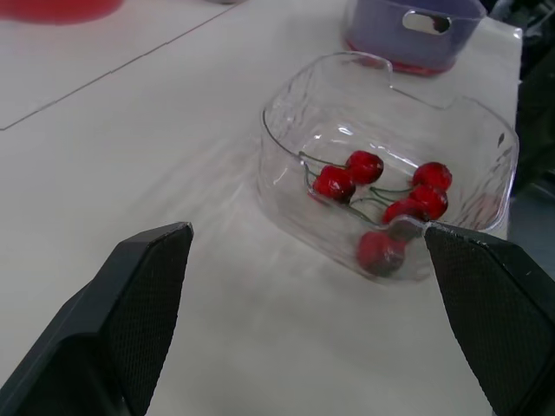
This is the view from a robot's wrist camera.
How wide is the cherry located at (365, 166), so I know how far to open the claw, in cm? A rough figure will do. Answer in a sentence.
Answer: The cherry located at (365, 166) measures 3 centimeters across.
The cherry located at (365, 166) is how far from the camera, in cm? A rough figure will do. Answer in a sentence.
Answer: The range from the camera to the cherry located at (365, 166) is 28 centimeters.
